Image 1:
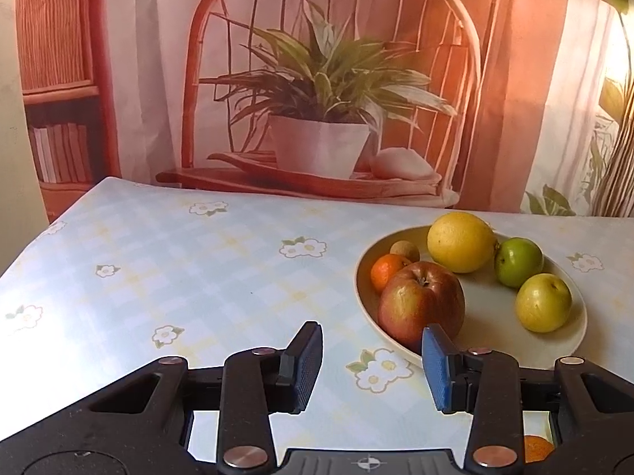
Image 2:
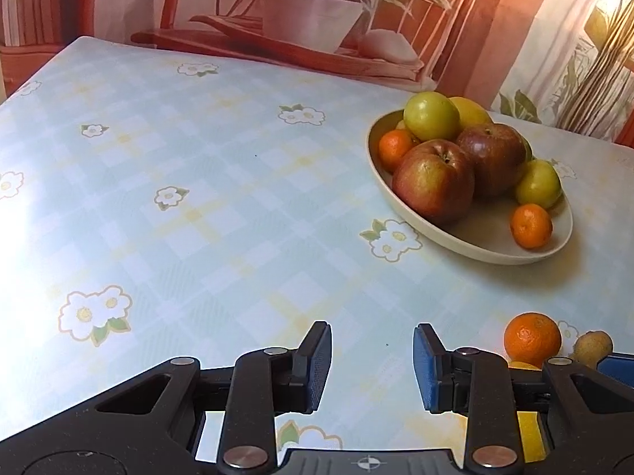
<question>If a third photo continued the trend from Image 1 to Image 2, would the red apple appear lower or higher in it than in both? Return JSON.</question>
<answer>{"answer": "higher"}</answer>
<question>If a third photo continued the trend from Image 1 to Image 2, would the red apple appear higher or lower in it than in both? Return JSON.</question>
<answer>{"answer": "higher"}</answer>
